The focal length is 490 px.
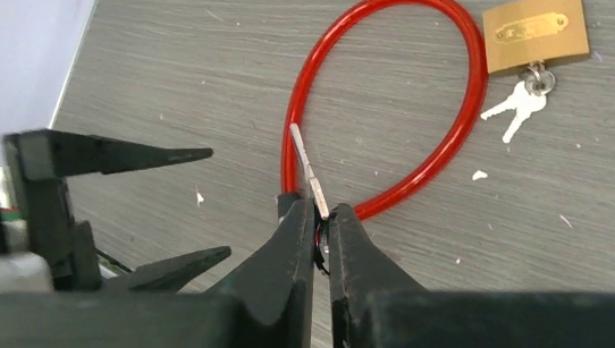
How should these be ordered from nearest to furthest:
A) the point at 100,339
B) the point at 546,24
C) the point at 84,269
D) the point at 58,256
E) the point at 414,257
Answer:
the point at 100,339, the point at 58,256, the point at 84,269, the point at 546,24, the point at 414,257

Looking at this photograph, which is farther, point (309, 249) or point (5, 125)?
point (5, 125)

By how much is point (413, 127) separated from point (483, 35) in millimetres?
86

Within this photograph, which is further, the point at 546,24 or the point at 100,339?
the point at 546,24

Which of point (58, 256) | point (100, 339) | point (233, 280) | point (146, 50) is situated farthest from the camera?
point (146, 50)

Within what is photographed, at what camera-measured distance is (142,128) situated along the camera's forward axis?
579 millimetres

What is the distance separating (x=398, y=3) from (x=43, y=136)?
0.307 m

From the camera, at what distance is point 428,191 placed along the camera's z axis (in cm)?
36.7

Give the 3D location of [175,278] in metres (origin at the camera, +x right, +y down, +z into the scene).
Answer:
(-0.073, 0.058, 0.280)

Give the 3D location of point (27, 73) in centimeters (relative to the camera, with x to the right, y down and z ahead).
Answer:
(-41.6, -15.1, 74.0)

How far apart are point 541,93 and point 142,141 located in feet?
1.410

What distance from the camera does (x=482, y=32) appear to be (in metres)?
0.366

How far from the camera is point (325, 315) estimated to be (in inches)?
4.38

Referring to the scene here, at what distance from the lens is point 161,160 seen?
0.277 metres

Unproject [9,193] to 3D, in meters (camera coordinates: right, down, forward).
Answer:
(-0.125, 0.008, 0.211)

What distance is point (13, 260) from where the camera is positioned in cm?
16.9

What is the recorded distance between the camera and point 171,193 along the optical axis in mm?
528

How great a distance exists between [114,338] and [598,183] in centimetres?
33.5

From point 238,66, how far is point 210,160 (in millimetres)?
101

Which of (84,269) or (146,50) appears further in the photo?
(146,50)

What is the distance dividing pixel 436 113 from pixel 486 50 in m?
0.059

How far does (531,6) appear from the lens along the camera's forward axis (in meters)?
0.331

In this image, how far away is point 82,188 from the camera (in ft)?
2.046
